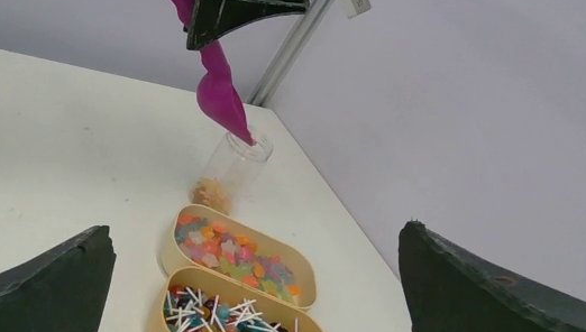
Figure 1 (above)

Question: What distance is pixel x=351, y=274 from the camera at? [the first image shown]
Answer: Somewhere near 73.1 centimeters.

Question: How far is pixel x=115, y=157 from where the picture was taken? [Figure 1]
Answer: Close to 62.6 centimeters.

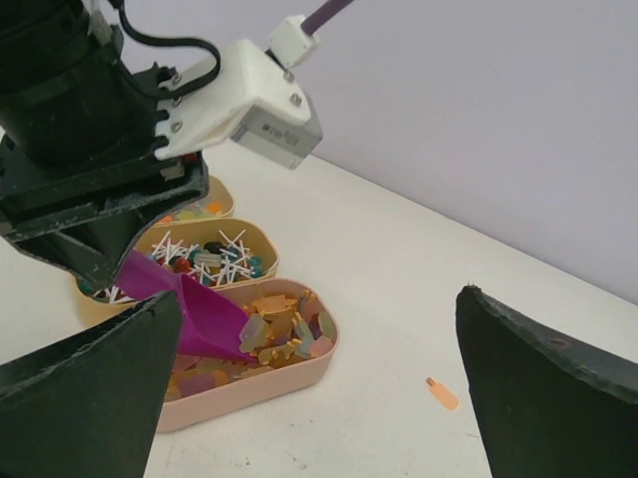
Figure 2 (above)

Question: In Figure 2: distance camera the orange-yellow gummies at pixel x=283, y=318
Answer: I'd say 43.4 centimeters.

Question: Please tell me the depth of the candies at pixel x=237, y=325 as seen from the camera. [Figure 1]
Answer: It's roughly 49.7 centimeters from the lens.

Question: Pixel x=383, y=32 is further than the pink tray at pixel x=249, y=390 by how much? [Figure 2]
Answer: Estimated 28.0 centimeters.

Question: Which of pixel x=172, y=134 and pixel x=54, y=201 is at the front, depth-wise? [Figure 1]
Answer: That's pixel x=54, y=201.

